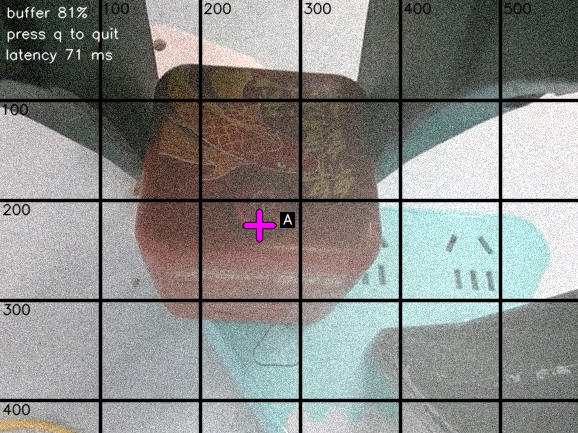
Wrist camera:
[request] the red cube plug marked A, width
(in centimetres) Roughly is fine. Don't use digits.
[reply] Six centimetres.
